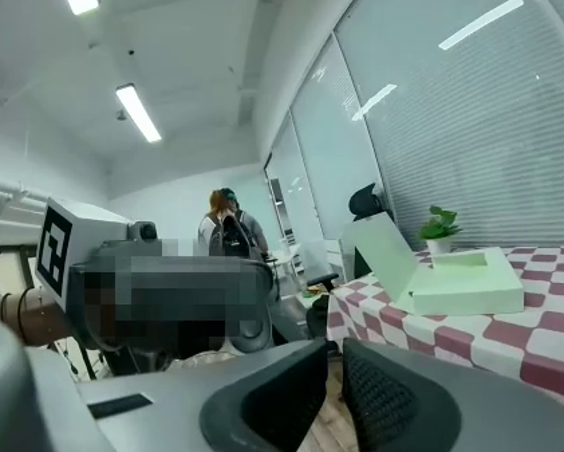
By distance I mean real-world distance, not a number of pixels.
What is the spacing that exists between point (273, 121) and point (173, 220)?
8.048ft

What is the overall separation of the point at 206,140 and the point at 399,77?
373.9 centimetres

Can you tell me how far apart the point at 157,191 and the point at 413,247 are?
4.124 m

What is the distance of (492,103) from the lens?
436 millimetres

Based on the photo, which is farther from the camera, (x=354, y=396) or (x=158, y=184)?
(x=158, y=184)

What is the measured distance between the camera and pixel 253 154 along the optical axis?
12.918ft

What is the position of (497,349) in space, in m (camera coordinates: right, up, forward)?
(0.334, -0.202, 0.172)

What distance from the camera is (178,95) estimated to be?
2736 millimetres

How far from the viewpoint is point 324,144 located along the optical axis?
168.7 centimetres

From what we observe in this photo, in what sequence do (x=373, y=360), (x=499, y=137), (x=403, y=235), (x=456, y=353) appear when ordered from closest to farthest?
(x=373, y=360)
(x=456, y=353)
(x=499, y=137)
(x=403, y=235)

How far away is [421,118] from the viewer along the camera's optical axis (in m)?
0.769

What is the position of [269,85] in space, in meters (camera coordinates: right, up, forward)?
(-0.244, 1.930, 2.554)

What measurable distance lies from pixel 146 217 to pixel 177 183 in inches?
33.23

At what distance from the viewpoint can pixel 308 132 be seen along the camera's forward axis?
1928 mm

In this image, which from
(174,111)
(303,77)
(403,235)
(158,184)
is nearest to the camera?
(403,235)

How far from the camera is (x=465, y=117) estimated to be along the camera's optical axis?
0.560m

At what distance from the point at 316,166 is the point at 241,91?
218.6 cm

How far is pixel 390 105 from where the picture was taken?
3.025 ft

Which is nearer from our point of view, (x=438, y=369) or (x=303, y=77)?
(x=438, y=369)

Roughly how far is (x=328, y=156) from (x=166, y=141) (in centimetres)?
346.6

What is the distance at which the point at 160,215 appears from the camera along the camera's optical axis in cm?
362.5

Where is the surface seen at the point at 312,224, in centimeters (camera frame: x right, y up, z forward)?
(36.1, 1.7, 238.4)

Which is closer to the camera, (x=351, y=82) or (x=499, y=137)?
(x=499, y=137)
